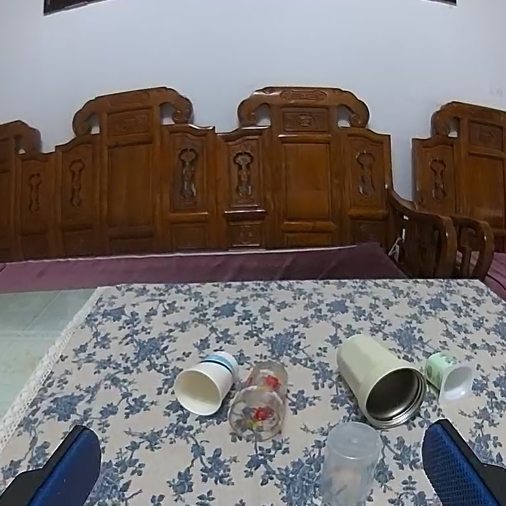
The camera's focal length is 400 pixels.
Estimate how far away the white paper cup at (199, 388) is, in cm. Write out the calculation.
Actual size ≈ 9.7 cm
Edge pixels: (187, 410), (222, 352)
Apparent size = √((222 - 187)² + (410 - 352)²) = 68 px
Depth = focal length × actual size / apparent size = 400 × 9.7 / 68 = 57.1 cm
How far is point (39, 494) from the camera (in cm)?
7.1
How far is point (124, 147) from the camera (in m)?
1.49
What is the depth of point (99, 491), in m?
0.41
